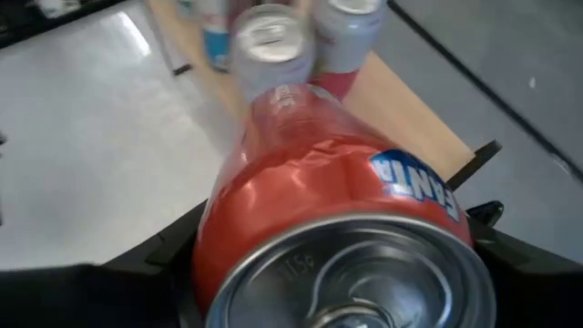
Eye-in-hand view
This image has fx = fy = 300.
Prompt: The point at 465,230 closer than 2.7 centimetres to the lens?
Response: No

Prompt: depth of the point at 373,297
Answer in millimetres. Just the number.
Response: 67

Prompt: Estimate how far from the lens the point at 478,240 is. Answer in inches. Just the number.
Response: 2.8

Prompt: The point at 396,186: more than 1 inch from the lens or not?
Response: Yes

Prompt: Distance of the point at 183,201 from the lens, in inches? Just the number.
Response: 17.3

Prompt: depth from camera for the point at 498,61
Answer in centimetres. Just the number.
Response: 162.1

